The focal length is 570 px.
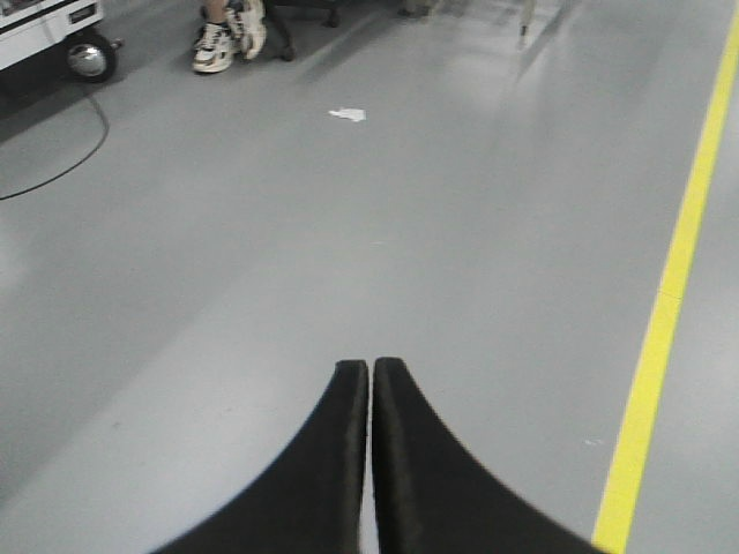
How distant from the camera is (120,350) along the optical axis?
4.359 ft

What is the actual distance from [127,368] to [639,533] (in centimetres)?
109.0

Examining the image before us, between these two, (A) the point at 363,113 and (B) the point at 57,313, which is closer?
(B) the point at 57,313

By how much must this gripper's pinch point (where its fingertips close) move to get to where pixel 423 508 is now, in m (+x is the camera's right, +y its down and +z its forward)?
(0.006, -0.001, -0.053)

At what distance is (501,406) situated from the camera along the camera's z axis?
1.228 meters

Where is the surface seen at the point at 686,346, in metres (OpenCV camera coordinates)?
(0.744, 0.207, 1.345)

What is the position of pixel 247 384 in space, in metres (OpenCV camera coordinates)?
(-0.266, 0.280, 1.263)

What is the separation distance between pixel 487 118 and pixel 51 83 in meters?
1.670

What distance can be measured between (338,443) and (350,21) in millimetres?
2830

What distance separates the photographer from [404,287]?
4.825ft

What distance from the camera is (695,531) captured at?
1.047m

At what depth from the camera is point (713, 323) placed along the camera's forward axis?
1396 mm

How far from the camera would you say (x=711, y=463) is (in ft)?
3.745

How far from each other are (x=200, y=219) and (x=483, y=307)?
0.841 meters

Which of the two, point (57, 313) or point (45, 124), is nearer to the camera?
point (57, 313)

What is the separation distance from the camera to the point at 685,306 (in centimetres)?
143.4

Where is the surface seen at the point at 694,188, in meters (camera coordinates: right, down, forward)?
(1.007, -0.216, 1.777)

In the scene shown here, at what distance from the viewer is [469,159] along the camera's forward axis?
1880 mm

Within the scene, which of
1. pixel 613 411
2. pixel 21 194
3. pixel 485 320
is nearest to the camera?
pixel 613 411

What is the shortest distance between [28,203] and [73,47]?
2.418 feet

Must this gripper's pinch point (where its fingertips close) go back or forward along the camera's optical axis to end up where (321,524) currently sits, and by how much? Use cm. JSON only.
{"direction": "back", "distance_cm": 5.7}

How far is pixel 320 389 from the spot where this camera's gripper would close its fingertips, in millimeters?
1167

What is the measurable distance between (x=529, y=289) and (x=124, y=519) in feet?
3.403

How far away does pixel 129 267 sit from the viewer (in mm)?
1520

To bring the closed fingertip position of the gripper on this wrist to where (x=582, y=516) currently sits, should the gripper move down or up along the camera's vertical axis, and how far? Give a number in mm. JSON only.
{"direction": "down", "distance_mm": 449}

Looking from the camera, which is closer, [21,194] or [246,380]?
[246,380]

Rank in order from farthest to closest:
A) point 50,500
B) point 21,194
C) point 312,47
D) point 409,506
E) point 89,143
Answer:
point 312,47, point 89,143, point 21,194, point 50,500, point 409,506
